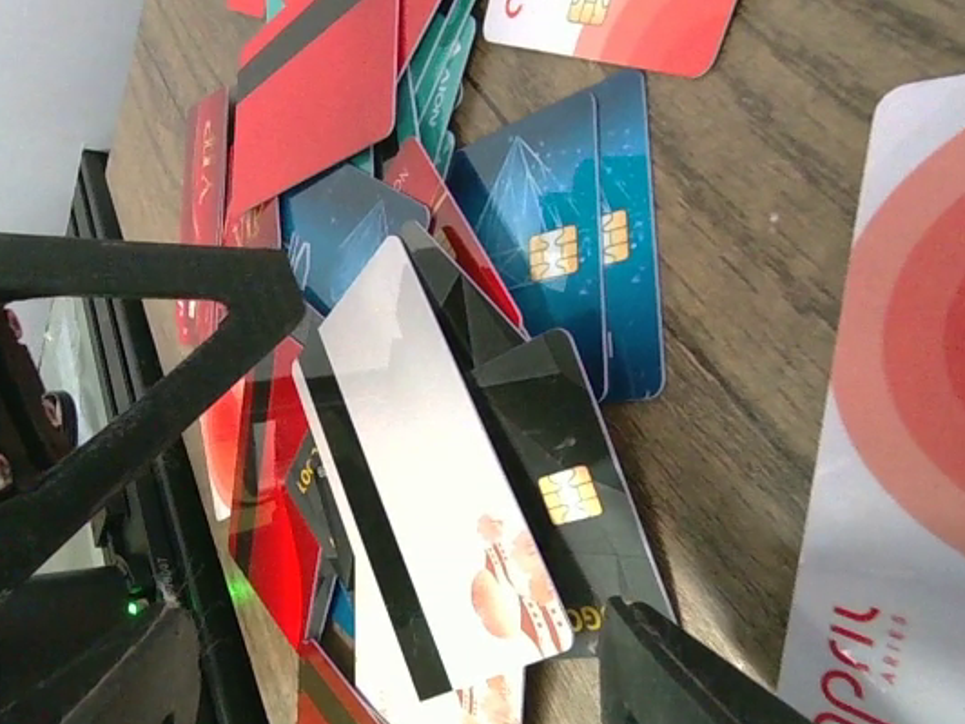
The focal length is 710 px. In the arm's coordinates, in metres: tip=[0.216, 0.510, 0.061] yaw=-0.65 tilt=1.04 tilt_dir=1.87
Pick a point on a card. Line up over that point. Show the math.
Card: at (653, 11)
Where the gripper would land: (570, 611)
Offset right in the picture ≈ 0.019 m
Offset up in the picture ≈ 0.095 m
Picture right, in the arm's axes = (cos(yaw), sin(yaw)) = (cos(-0.65), sin(-0.65)) = (0.796, -0.605)
Picture up, in the arm's axes = (-sin(yaw), cos(yaw)) = (0.605, 0.796)
Move = offset right · picture right + offset up · picture up = 0.019 · (0.796, -0.605) + 0.095 · (0.605, 0.796) = (0.073, 0.064) m
Goal = tip + move = (0.216, 0.510) + (0.073, 0.064) = (0.289, 0.574) m
Distance to move = √(0.073² + 0.064²) = 0.097 m
Lined up to begin with (within 0.02 m)? 0.097 ≥ 0.02, so no
